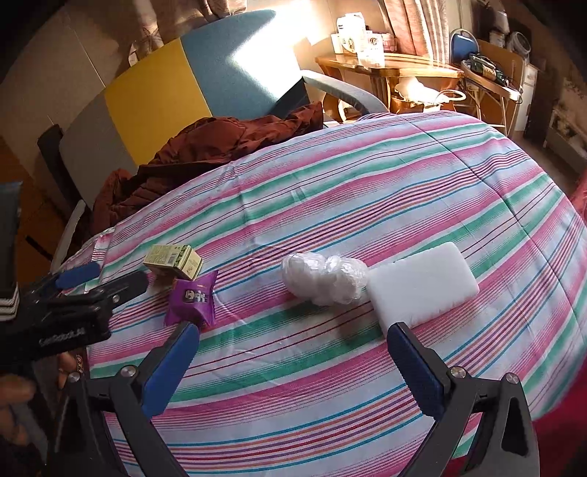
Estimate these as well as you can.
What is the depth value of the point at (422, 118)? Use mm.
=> approximately 329mm
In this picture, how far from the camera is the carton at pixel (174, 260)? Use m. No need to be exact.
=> approximately 0.22m
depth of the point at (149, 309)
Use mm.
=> approximately 235mm
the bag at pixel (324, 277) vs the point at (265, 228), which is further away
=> the point at (265, 228)
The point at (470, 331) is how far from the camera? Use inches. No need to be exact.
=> approximately 6in
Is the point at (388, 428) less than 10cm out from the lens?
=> no
